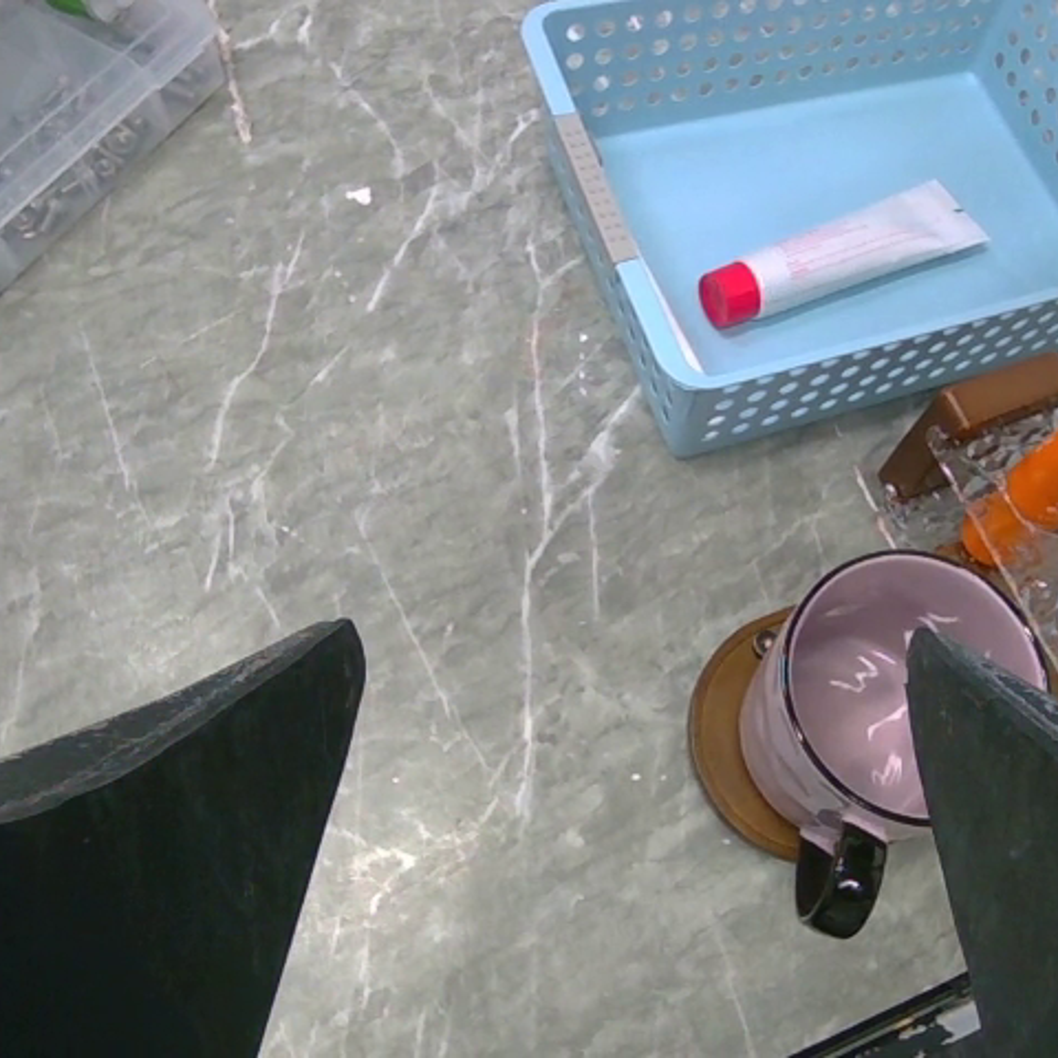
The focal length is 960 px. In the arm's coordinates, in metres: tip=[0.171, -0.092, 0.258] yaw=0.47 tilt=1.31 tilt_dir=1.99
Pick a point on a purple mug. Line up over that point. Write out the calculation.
Purple mug: pixel (838, 629)
Going straight down, the gripper lands at: (553, 834)
Error right in the image ≈ 0.096 m
Error up in the image ≈ 0.066 m
Image right, in the arm's axes = (cos(yaw), sin(yaw)) = (cos(0.47), sin(0.47)) = (0.892, 0.453)
Image up, in the arm's axes = (-sin(yaw), cos(yaw)) = (-0.453, 0.892)
Move = error right * image right + error up * image up = 0.096 * (0.892, 0.453) + 0.066 * (-0.453, 0.892) = (0.056, 0.102) m
Goal = tip + move = (0.171, -0.092) + (0.056, 0.102) = (0.227, 0.010) m
Length of the move = sqrt(0.056^2 + 0.102^2) = 0.116 m
Lined up before the move (within 0.02 m)? 0.116 >= 0.02, so no
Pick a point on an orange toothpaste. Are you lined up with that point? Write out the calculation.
Orange toothpaste: pixel (1052, 483)
Going straight down, the gripper lands at: (553, 834)
Error right in the image ≈ 0.167 m
Error up in the image ≈ 0.113 m
Image right, in the arm's axes = (cos(yaw), sin(yaw)) = (cos(0.47), sin(0.47)) = (0.892, 0.453)
Image up, in the arm's axes = (-sin(yaw), cos(yaw)) = (-0.453, 0.892)
Move = error right * image right + error up * image up = 0.167 * (0.892, 0.453) + 0.113 * (-0.453, 0.892) = (0.098, 0.176) m
Goal = tip + move = (0.171, -0.092) + (0.098, 0.176) = (0.269, 0.084) m
Length of the move = sqrt(0.098^2 + 0.176^2) = 0.201 m
Lined up (within 0.02 m)? 0.201 >= 0.02, so no
